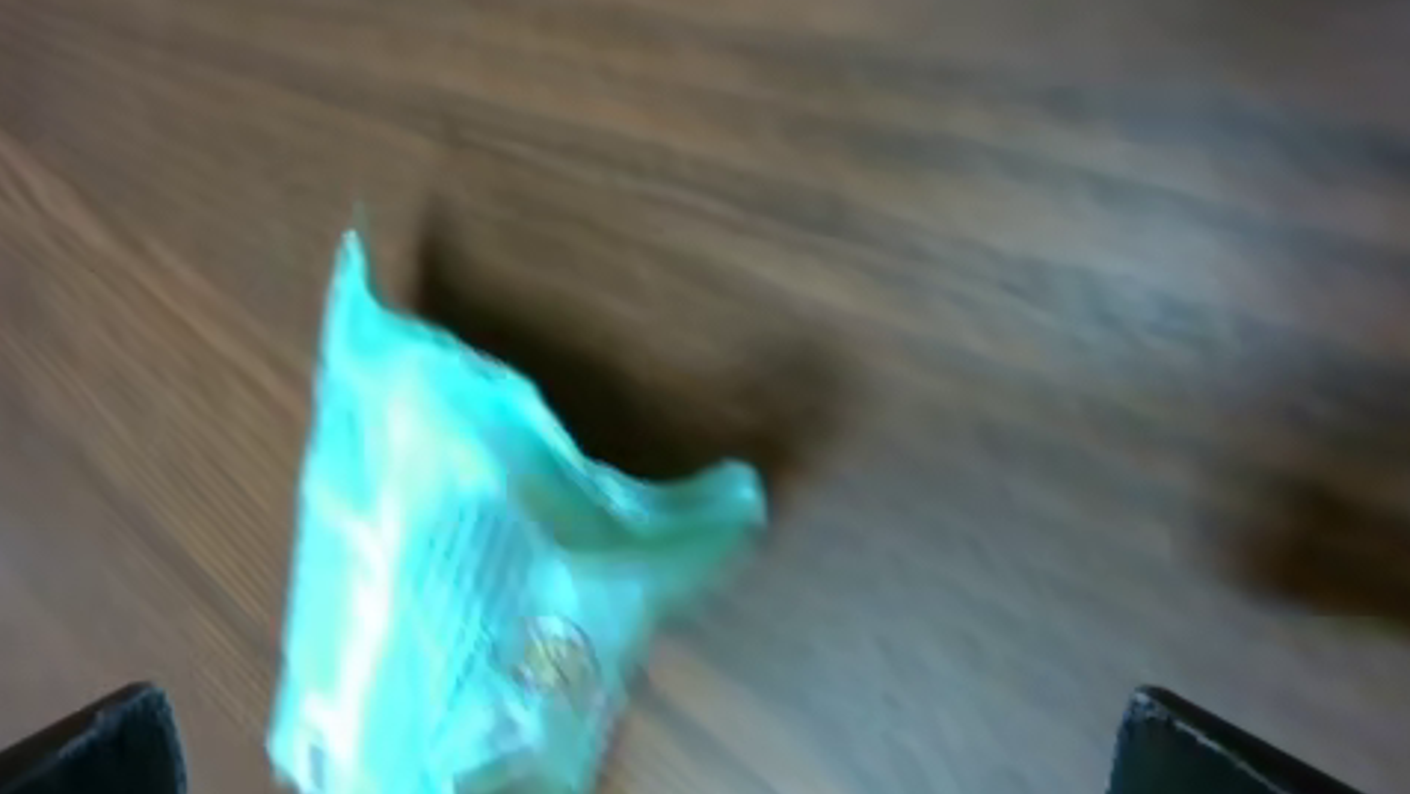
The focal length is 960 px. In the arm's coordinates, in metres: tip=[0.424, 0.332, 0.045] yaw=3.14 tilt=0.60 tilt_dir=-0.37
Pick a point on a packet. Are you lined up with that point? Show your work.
Packet: at (502, 564)
Spot straight below the gripper: (829, 569)
Gap right in the image ≈ -0.036 m
Gap up in the image ≈ 0.003 m
Image right, in the arm's axes = (cos(yaw), sin(yaw)) = (cos(3.14), sin(3.14)) = (-1.000, 0.002)
Image up, in the arm's axes = (-sin(yaw), cos(yaw)) = (-0.002, -1.000)
Move = gap right * image right + gap up * image up = -0.036 * (-1.000, 0.002) + 0.003 * (-0.002, -1.000) = (0.036, -0.003) m
Goal = tip + move = (0.424, 0.332) + (0.036, -0.003) = (0.460, 0.329) m
Length of the move = sqrt(0.036^2 + (-0.003)^2) = 0.036 m
Lined up (within 0.02 m)? 0.036 >= 0.02, so no
